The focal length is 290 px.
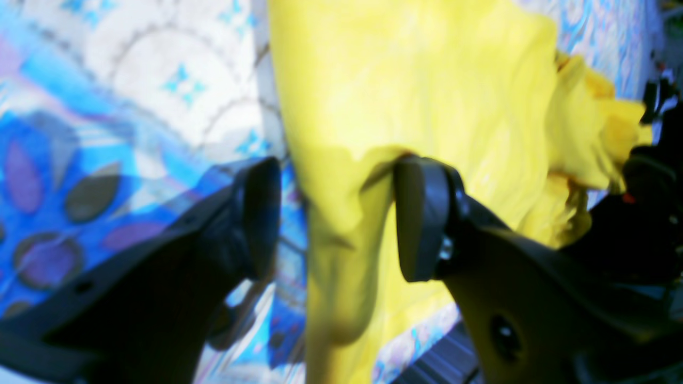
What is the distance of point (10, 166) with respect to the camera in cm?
6.8

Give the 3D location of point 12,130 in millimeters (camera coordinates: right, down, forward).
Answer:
(-79, -15, 67)

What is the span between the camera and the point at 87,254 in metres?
0.082

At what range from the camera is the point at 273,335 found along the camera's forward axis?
12.2cm

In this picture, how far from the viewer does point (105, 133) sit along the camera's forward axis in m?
0.079

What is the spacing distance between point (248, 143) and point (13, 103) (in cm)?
5.5

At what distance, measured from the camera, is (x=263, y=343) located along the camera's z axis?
0.120 m

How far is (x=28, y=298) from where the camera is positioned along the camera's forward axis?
0.246ft

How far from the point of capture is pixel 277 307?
120 millimetres

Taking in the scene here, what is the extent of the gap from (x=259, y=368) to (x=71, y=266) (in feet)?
0.259

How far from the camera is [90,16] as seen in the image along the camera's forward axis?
0.232 ft

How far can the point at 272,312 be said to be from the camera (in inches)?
4.70

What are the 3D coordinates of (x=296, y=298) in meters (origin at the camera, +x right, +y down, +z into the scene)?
(-0.021, 0.044, 0.123)

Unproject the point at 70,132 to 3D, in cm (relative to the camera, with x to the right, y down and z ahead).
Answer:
(-7.2, -1.6, 7.4)
